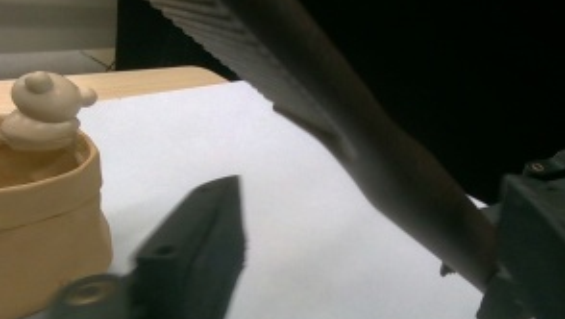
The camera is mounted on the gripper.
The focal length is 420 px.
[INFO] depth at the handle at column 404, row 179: 9 cm
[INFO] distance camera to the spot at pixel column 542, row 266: 7 cm
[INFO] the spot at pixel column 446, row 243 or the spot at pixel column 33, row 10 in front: the spot at pixel column 446, row 243
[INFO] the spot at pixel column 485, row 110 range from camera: 96 cm
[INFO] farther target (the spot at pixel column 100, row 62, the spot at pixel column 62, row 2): the spot at pixel column 100, row 62
